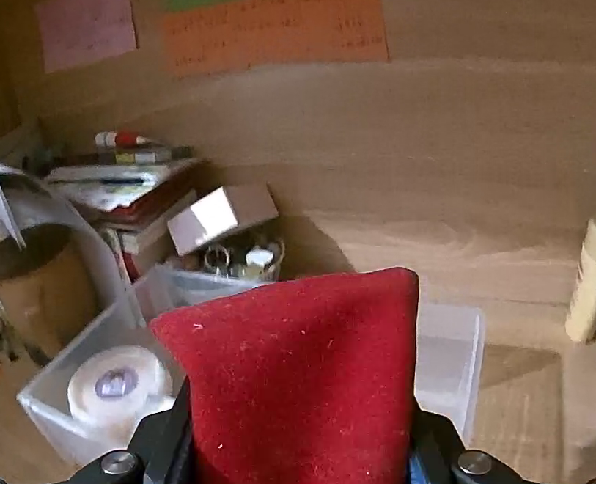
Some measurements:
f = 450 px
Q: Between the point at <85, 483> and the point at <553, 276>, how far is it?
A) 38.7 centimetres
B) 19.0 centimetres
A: A) 38.7 centimetres
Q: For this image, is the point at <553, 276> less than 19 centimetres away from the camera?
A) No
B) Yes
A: A) No
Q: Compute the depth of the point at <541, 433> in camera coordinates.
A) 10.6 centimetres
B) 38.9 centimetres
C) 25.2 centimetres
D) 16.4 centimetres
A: C) 25.2 centimetres
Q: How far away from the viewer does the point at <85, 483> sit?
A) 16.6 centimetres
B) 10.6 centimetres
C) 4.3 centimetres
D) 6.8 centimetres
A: D) 6.8 centimetres
